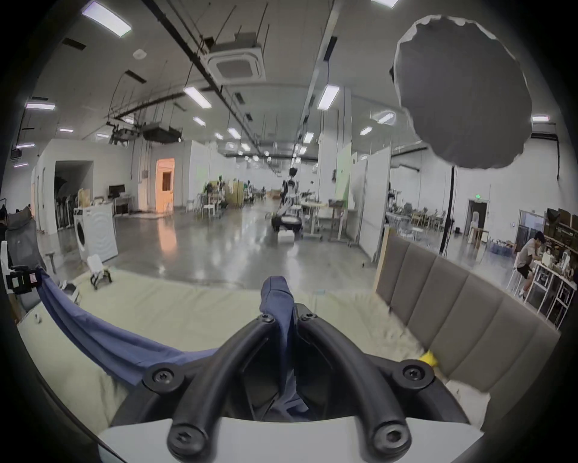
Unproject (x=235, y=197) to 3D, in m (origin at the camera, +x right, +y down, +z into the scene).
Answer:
(-2.203, -1.406, 6.772)

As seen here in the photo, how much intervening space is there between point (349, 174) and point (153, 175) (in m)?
7.512

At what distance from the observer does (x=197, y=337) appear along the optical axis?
493 millimetres

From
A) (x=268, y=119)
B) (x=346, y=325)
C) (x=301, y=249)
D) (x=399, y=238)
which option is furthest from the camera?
(x=268, y=119)

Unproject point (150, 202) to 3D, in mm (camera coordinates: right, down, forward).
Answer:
(-5915, -1275, 5704)

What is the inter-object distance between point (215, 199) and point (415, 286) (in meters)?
6.426

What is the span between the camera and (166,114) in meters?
4.611

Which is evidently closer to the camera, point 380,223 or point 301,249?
point 380,223

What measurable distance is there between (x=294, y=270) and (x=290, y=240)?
1.199 m

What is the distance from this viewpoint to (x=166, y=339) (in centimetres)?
43.9

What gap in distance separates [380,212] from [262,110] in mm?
6854

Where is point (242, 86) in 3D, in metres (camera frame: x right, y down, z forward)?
(-1.782, -5.523, 4.785)

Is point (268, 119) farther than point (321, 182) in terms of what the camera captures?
Yes

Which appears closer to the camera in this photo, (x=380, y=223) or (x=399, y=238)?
(x=399, y=238)

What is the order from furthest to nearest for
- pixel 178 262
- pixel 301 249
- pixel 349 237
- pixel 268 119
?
pixel 268 119 → pixel 349 237 → pixel 301 249 → pixel 178 262

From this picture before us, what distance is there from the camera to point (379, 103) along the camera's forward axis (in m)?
4.927

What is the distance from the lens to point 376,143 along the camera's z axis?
6682 mm

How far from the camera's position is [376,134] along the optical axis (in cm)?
643.0

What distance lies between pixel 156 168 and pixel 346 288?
797.7 centimetres

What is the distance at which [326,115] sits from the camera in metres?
5.123

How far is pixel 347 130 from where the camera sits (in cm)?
512.3

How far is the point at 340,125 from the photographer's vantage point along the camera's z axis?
5.110 metres

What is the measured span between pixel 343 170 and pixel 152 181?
289.28 inches
